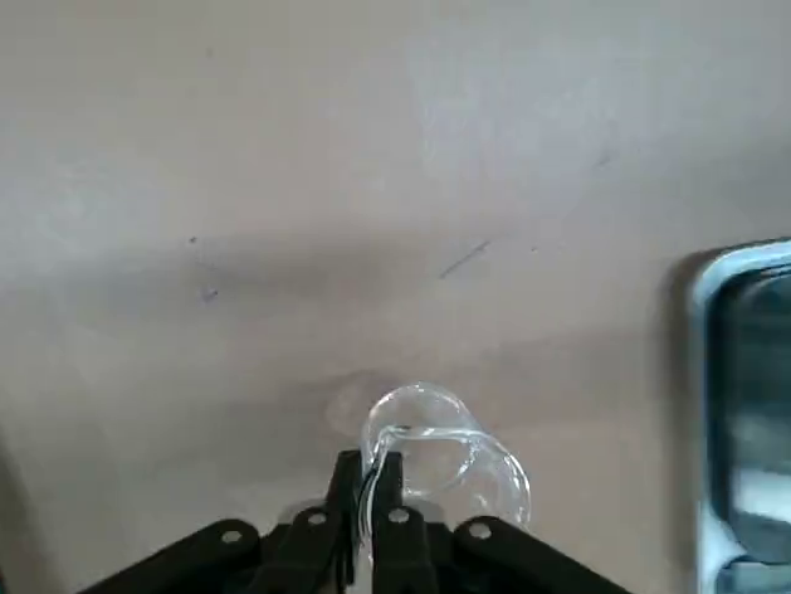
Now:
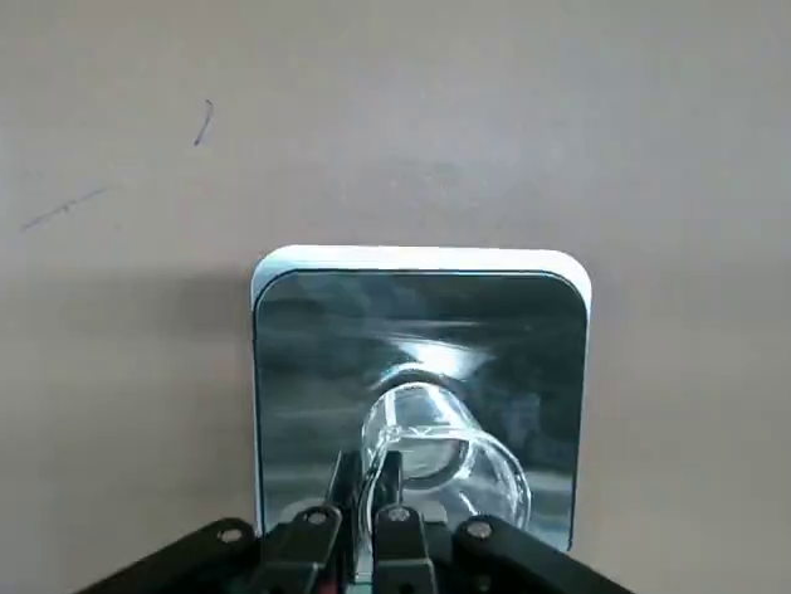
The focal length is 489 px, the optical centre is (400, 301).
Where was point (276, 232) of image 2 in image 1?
[678, 240]
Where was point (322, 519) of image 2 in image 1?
on the gripper
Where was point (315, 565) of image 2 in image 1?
on the gripper
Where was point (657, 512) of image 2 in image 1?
out of view
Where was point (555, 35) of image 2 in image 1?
out of view
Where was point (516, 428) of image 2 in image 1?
out of view
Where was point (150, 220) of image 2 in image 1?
[556, 250]
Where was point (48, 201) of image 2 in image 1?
[458, 249]
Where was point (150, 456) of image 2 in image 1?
[564, 468]
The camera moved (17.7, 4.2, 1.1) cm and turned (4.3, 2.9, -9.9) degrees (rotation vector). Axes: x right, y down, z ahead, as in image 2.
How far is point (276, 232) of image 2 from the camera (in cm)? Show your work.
Same point in image 1: (678, 240)
Lens distortion: small
Corrected for the turn = (678, 240) rotated by (-4.3, -2.9, 9.9) degrees = (648, 323)
Disparity in x = 648 - 276 = 372 px
Pixels from centre = 648 - 400 = 248 px
Depth = (focal length × move right - pixels from centre × move ahead) / disparity = (489 × 17.7 - 248 × 1.1) / 372 = (8655.3 - 272.8) / 372 = 8382.5 / 372 = 22.5 cm
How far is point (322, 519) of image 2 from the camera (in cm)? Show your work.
Same point in image 1: it moves with the camera, so can't triangulate
Depth ≈ 10.7 cm
